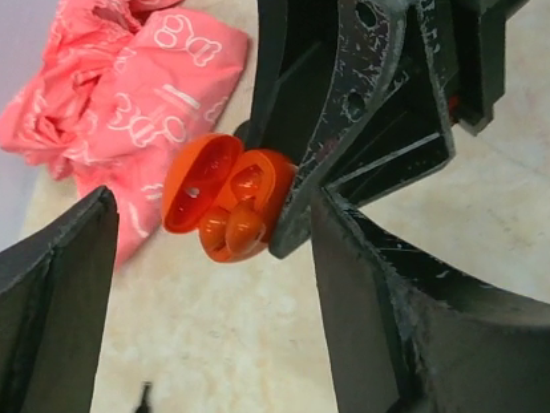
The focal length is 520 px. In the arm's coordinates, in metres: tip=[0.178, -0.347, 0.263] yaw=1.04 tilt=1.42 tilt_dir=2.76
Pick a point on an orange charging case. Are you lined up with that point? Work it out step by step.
Orange charging case: at (223, 190)
Going straight down, the gripper lands at: (503, 308)
Gap right in the picture ≈ -0.031 m
Gap up in the picture ≈ 0.023 m
Picture right, in the arm's axes = (cos(yaw), sin(yaw)) = (cos(1.04), sin(1.04)) = (0.506, 0.862)
Picture up, in the arm's axes = (-sin(yaw), cos(yaw)) = (-0.862, 0.506)
Move = gap right × picture right + gap up × picture up = -0.031 × (0.506, 0.862) + 0.023 × (-0.862, 0.506) = (-0.036, -0.015) m
Target = tip + move = (0.178, -0.347) + (-0.036, -0.015) = (0.142, -0.362) m
Distance to move = √((-0.036)² + (-0.015)²) = 0.039 m
Lined up (within 0.02 m)? 0.039 ≥ 0.02, so no
